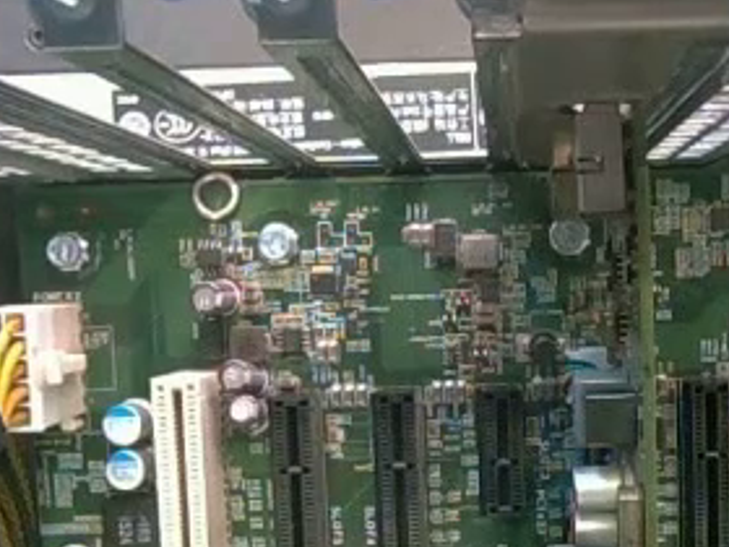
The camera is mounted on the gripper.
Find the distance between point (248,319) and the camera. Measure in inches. Looks like 8.4 inches.
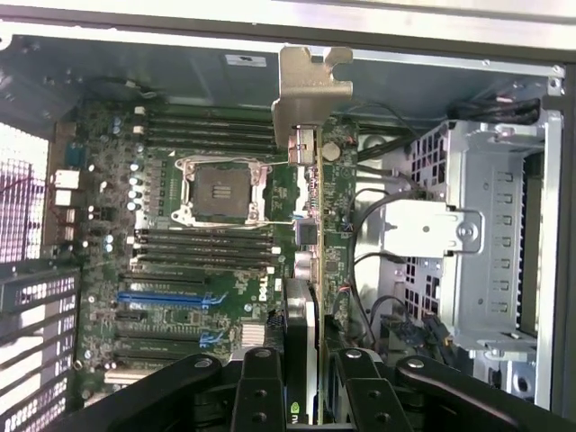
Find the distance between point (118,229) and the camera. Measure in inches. Looks like 14.7 inches.
